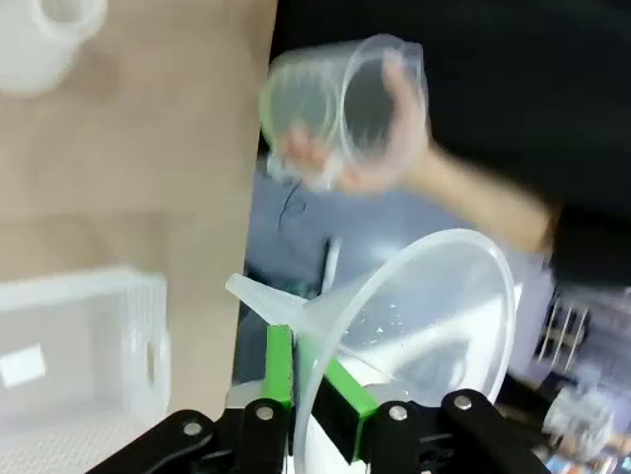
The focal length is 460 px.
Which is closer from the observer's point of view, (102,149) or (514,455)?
(514,455)

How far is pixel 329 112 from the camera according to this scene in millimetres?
309

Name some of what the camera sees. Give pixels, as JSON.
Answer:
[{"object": "clear funnel", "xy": [435, 333]}]

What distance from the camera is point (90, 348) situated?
45.3 cm

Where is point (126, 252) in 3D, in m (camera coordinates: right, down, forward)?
(-0.203, 0.017, 0.463)

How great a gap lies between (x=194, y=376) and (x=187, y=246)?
7.35 inches

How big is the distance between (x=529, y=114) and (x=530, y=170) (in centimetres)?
5.8

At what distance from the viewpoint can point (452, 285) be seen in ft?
0.582

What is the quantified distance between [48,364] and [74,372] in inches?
1.35

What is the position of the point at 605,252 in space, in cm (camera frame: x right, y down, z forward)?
(30.7, 1.6, 41.6)

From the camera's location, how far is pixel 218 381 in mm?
614

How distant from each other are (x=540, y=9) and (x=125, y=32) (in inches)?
15.63

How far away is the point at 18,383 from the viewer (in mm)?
394

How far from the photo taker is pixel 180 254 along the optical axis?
516mm

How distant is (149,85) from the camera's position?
0.432 metres

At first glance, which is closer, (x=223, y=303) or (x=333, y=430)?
(x=333, y=430)

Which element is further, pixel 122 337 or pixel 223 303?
pixel 223 303

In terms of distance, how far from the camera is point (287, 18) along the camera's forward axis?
0.525 meters
